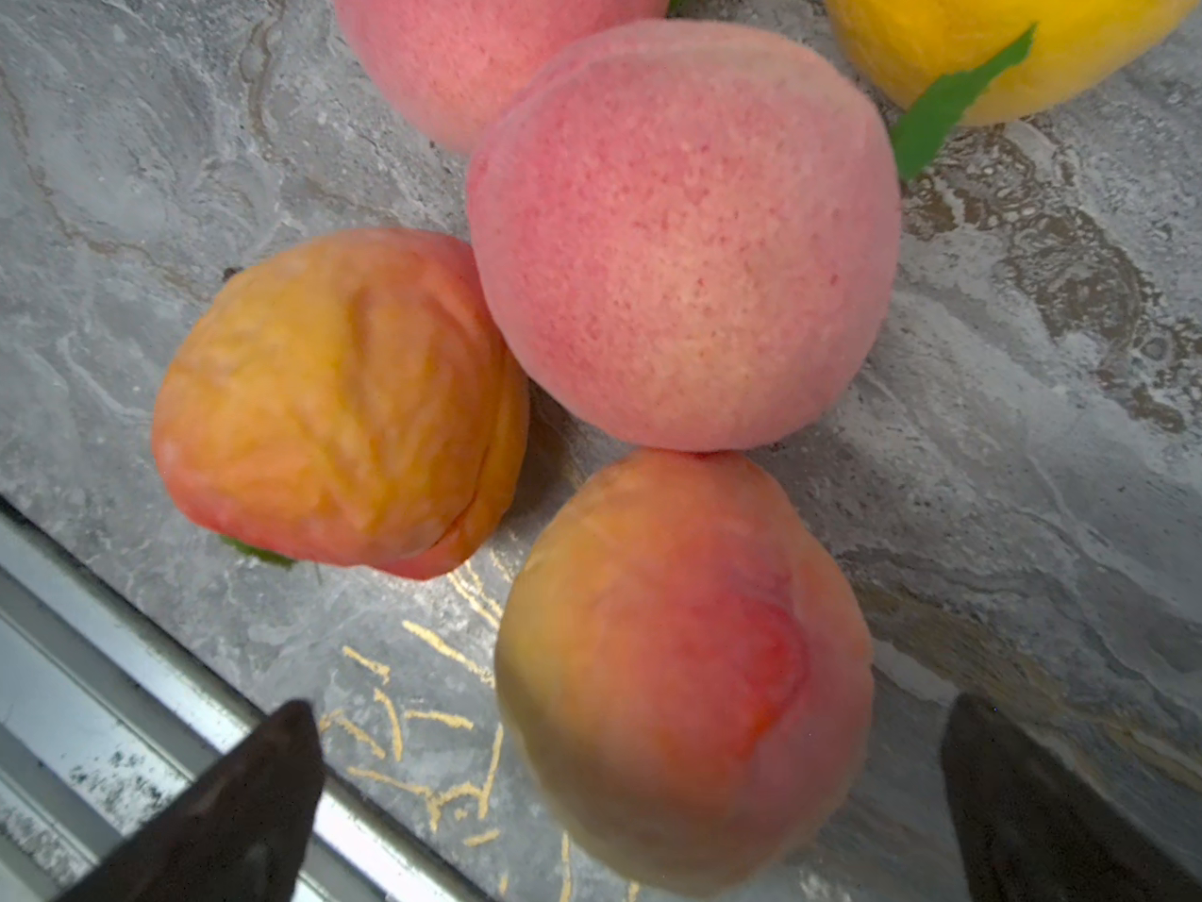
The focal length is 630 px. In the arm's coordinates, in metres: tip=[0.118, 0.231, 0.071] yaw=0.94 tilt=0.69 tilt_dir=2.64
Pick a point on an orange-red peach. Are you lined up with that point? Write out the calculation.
Orange-red peach: at (683, 675)
Where the gripper would land, going straight down: (643, 736)
Offset right in the image ≈ 0.007 m
Offset up in the image ≈ 0.010 m
Image right, in the arm's axes = (cos(yaw), sin(yaw)) = (cos(0.94), sin(0.94)) = (0.590, 0.808)
Image up, in the arm's axes = (-sin(yaw), cos(yaw)) = (-0.808, 0.590)
Move = offset right · image right + offset up · image up = 0.007 · (0.590, 0.808) + 0.010 · (-0.808, 0.590) = (-0.004, 0.012) m
Target = tip + move = (0.118, 0.231) + (-0.004, 0.012) = (0.114, 0.243) m
Length of the move = √((-0.004)² + 0.012²) = 0.013 m
Lined up (within 0.02 m)? 0.013 < 0.02, so yes
